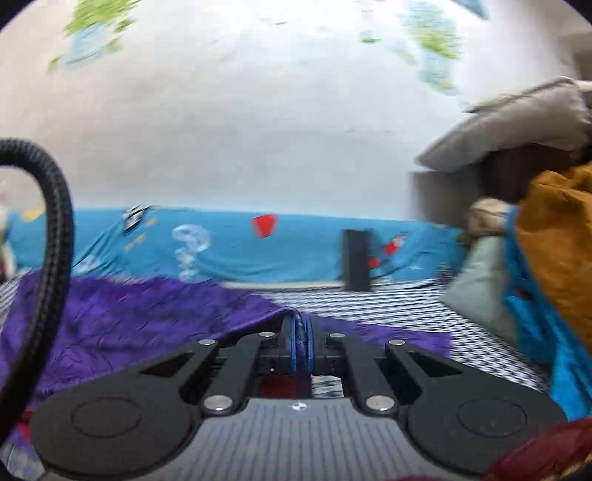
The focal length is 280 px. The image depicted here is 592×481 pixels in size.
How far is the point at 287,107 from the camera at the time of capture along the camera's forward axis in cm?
68.4

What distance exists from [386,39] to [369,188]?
0.55 m

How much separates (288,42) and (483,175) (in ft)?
2.33

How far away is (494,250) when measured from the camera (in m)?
0.49

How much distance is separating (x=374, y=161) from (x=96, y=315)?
787 mm

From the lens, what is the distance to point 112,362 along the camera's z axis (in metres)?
0.26

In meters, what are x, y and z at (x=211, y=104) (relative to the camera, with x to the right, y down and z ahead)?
(-0.237, -0.411, 0.641)

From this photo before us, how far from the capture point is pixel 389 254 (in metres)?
0.72

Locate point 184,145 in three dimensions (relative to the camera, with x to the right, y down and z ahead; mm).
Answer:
(-305, -297, 651)

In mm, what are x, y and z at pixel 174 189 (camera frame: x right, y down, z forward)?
(-333, -178, 670)

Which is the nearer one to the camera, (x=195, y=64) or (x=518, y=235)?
(x=518, y=235)

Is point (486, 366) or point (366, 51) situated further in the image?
point (366, 51)

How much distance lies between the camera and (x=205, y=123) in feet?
2.13

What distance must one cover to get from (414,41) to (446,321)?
93.8 centimetres

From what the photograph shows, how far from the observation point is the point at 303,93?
0.68 meters

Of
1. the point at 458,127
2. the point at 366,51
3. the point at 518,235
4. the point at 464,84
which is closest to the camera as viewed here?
the point at 518,235

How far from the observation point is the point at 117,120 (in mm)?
586

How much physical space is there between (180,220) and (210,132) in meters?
0.26

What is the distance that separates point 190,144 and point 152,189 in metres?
0.16

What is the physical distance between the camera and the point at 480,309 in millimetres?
457

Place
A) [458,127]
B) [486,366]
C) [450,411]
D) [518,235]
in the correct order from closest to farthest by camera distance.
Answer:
[450,411]
[486,366]
[518,235]
[458,127]

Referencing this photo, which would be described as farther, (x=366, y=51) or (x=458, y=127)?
(x=366, y=51)

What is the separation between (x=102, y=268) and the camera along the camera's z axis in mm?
544
